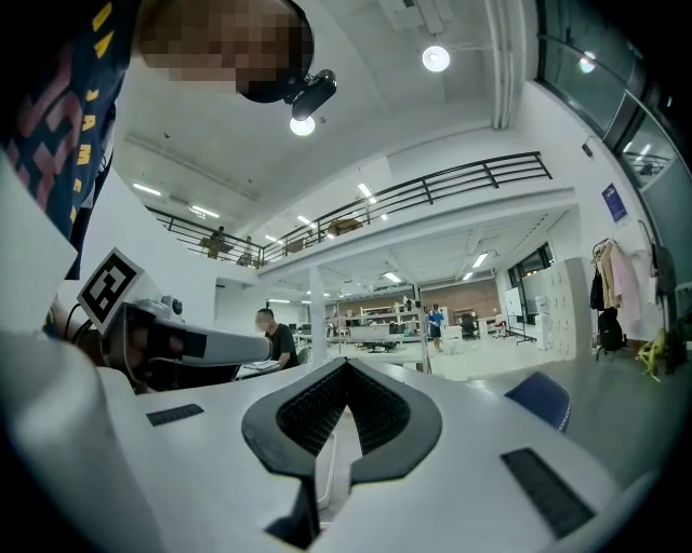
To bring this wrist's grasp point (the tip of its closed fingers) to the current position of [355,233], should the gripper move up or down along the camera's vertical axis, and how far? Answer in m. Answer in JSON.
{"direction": "up", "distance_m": 0.973}

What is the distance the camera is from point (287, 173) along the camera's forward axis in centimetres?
401.9

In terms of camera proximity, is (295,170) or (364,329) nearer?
(364,329)

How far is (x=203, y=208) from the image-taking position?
4.091 metres

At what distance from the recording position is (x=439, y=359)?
3764 millimetres

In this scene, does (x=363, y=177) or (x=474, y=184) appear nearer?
(x=474, y=184)

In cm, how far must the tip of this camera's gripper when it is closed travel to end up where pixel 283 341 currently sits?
177.3

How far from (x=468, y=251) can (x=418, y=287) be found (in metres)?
2.347

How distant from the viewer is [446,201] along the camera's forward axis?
2.324 m

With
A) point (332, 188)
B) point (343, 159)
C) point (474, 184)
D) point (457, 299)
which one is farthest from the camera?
point (457, 299)

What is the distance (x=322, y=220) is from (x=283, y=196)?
4.789 feet

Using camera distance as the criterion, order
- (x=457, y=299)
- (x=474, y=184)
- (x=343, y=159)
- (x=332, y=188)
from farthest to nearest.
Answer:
(x=457, y=299) → (x=332, y=188) → (x=343, y=159) → (x=474, y=184)

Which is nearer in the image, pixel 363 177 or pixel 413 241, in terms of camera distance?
pixel 413 241

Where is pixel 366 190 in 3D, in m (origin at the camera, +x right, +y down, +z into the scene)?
(0.485, -2.338, 3.896)

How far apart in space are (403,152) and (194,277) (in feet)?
16.852

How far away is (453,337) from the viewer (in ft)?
14.044

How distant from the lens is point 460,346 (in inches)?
162.33

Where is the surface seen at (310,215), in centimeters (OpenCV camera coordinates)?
(-113.2, -205.2, 484.6)

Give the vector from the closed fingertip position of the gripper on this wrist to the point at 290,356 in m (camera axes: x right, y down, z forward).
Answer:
(-0.603, 0.762, 1.514)

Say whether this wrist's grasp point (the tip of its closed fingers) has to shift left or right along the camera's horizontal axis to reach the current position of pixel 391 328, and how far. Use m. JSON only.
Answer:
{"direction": "right", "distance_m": 0.845}

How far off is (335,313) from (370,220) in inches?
82.68

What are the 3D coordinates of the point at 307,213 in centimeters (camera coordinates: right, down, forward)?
(-122.9, -211.4, 480.8)

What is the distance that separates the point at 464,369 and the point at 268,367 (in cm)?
363.0

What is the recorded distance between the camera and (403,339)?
101.08 inches

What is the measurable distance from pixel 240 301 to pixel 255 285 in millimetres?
684

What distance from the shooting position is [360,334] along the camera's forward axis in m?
2.896

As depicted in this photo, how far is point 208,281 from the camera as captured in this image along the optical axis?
2.463m
